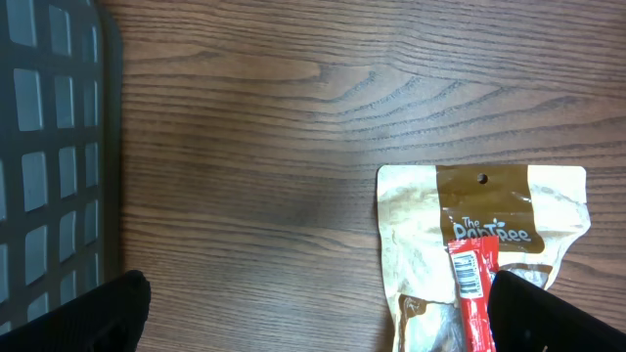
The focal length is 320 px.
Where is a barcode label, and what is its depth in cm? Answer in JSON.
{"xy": [464, 259], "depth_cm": 22.1}
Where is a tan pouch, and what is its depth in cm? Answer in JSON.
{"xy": [518, 203], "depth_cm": 23.7}
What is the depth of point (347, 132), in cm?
23.7
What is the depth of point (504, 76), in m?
0.228
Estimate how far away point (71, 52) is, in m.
0.164
